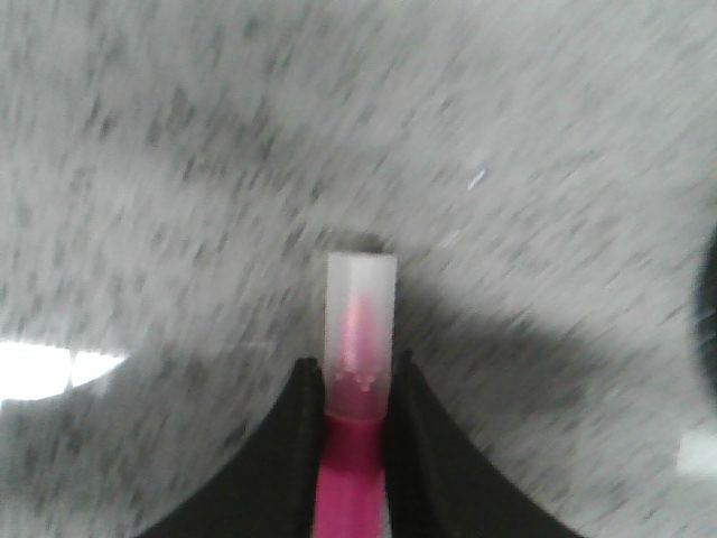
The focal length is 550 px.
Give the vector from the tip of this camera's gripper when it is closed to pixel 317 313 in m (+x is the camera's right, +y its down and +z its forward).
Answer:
(-0.010, -0.017, 0.017)

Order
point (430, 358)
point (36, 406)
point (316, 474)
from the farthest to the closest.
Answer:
point (430, 358)
point (36, 406)
point (316, 474)

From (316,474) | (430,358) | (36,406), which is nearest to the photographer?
(316,474)

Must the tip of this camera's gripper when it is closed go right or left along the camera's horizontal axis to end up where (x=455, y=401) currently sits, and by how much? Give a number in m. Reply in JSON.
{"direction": "right", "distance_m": 0.025}

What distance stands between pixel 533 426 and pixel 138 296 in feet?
0.344

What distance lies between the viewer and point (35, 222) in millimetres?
119

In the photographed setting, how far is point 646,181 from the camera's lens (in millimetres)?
152

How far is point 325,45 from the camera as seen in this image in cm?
13.1

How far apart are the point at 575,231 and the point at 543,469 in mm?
64

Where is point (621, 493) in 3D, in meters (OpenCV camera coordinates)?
(0.072, 0.068, 0.154)

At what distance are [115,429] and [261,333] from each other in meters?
0.037

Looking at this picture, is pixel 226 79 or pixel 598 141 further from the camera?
pixel 598 141

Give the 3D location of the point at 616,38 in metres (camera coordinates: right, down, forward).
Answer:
(0.069, -0.055, 0.149)

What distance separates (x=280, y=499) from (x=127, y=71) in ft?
0.318

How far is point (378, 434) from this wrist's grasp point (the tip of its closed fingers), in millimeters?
11

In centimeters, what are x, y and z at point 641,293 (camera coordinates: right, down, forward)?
(7.7, 1.3, 15.3)

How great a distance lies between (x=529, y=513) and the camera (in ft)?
0.221

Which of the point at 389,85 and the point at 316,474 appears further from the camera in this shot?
the point at 389,85

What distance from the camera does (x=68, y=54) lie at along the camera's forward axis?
11.9 cm

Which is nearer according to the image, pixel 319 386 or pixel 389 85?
pixel 319 386

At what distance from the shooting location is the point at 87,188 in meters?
0.121

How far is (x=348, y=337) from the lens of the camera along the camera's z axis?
106 millimetres

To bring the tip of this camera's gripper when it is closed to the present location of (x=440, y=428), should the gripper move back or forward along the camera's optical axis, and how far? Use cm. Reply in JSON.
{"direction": "back", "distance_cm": 2.8}

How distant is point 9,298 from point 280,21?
0.085m

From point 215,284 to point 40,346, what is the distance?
0.038 metres

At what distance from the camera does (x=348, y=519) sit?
104 millimetres

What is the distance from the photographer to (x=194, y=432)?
0.127 meters
